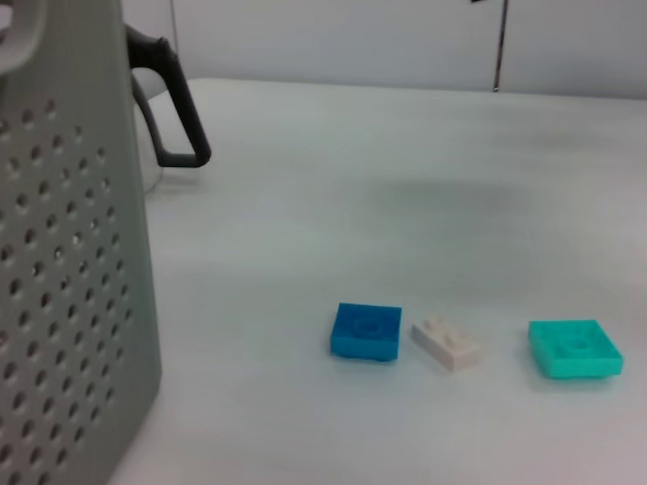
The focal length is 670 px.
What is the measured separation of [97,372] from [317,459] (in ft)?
0.296

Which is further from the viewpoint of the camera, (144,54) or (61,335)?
(144,54)

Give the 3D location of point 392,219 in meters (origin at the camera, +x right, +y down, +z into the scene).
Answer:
(0.046, -0.016, 0.452)

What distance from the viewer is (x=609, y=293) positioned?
367mm

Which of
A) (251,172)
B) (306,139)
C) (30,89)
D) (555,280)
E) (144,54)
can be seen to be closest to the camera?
(30,89)

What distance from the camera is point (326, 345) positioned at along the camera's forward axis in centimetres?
32.3

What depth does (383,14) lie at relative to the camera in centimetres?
75.4

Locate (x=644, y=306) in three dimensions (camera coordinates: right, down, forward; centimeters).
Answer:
(16.6, 3.3, 35.5)

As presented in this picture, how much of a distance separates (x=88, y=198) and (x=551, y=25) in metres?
0.630

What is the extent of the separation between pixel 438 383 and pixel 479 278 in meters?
0.100

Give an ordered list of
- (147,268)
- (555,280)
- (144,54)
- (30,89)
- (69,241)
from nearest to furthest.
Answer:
(30,89) < (69,241) < (147,268) < (555,280) < (144,54)

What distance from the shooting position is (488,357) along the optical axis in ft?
1.032

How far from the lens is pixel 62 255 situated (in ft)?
0.648

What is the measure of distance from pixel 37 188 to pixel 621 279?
0.314 meters

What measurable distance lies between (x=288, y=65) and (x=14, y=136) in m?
0.663

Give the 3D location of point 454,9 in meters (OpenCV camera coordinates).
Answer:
(0.141, -0.251, 0.733)

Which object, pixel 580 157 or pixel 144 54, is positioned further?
pixel 580 157

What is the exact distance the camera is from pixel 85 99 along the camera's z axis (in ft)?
0.660

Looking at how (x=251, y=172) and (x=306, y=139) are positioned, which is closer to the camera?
(x=251, y=172)

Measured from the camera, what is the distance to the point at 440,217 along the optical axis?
0.455 metres

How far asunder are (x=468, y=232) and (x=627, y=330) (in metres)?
0.123

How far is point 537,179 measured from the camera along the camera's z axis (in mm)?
514

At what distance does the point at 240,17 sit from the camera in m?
0.798
